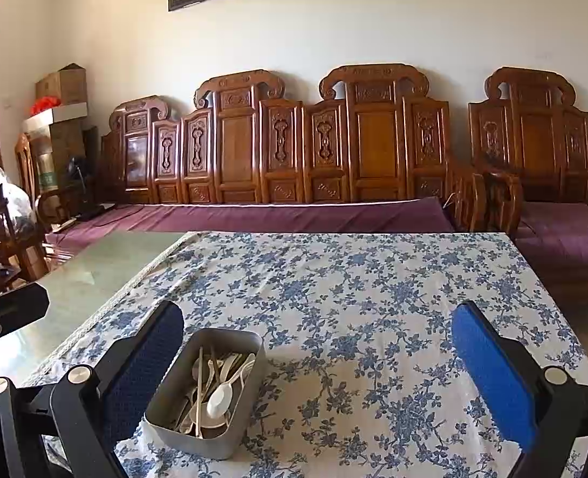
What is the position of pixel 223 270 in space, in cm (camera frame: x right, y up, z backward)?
(-17.7, -8.0, -82.1)

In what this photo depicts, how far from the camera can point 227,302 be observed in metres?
0.691

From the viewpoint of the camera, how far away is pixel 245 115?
162.2 centimetres

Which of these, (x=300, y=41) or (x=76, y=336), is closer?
(x=76, y=336)

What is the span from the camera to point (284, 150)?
160.2 centimetres

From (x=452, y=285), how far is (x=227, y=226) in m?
1.003

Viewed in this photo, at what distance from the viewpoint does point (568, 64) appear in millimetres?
1074

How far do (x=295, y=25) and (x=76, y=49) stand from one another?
1711mm

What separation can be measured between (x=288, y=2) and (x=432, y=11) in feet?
2.381

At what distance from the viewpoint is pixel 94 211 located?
5.873 ft

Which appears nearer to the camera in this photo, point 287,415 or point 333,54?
point 287,415

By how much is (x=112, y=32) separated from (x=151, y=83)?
556 millimetres

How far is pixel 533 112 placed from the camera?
1200 millimetres

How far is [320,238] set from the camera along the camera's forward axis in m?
0.943

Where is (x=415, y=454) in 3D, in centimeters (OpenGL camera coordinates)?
(14.3, -27.0, -32.7)

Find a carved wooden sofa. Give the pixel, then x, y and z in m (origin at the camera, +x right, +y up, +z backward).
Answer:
[298,151], at (0.020, 0.423, -1.583)

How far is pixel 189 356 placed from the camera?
1.627ft

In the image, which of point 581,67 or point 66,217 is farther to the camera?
point 66,217
